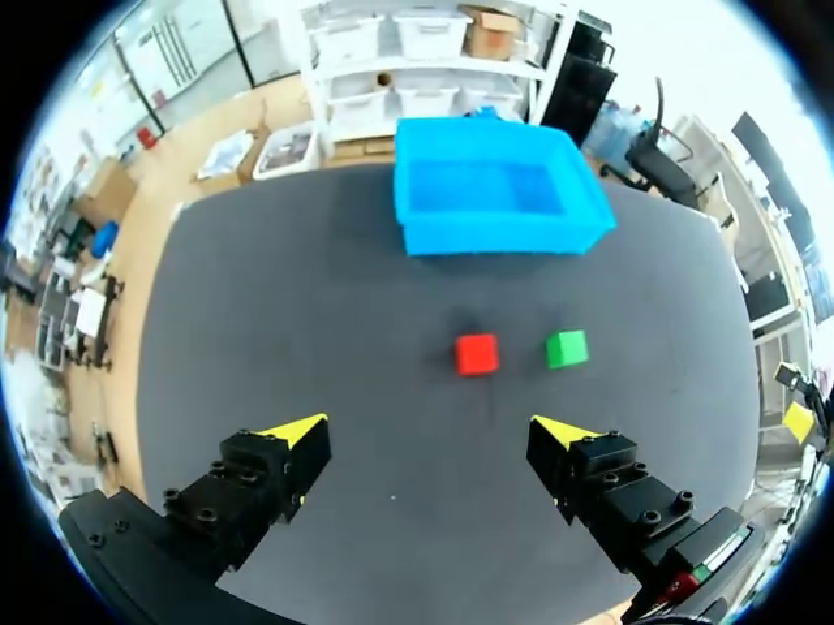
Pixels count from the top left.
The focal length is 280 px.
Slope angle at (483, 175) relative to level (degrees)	2°
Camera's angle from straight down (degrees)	18°
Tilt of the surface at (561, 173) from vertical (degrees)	3°
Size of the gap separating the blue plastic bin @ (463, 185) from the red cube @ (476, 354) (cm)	9.0 centimeters
